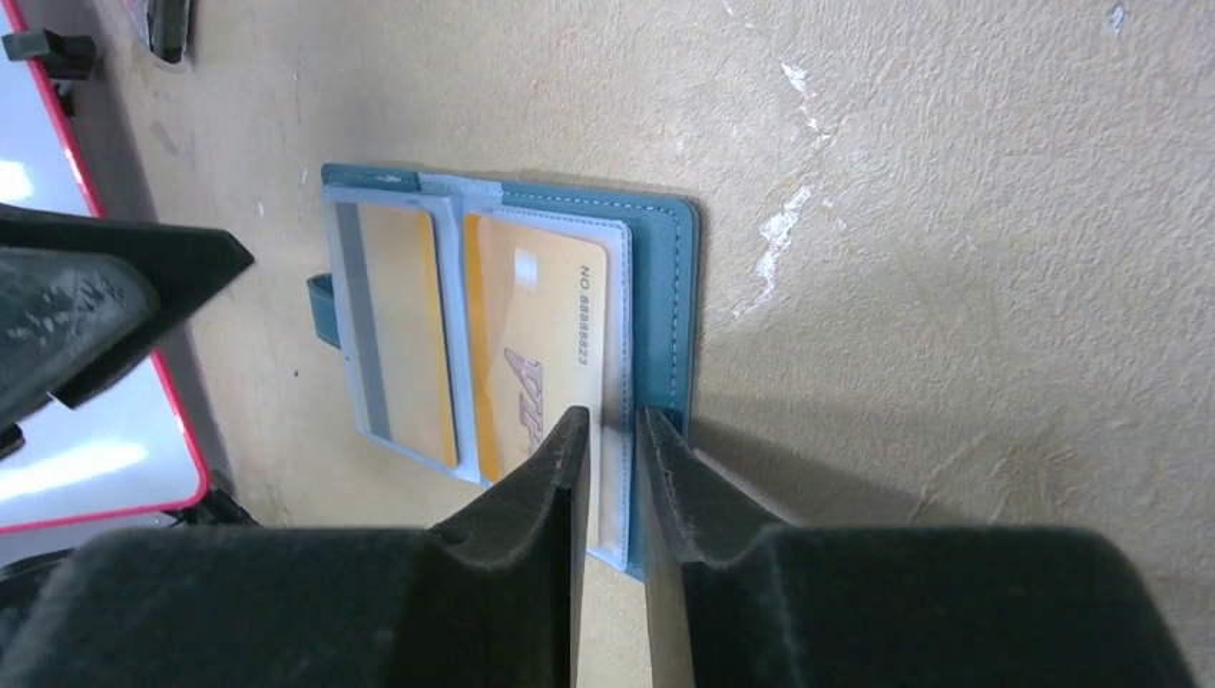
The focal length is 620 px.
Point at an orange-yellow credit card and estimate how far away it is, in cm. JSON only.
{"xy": [399, 230], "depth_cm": 19.0}
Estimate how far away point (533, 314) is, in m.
0.16
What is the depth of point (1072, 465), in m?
0.10
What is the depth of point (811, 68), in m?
0.11
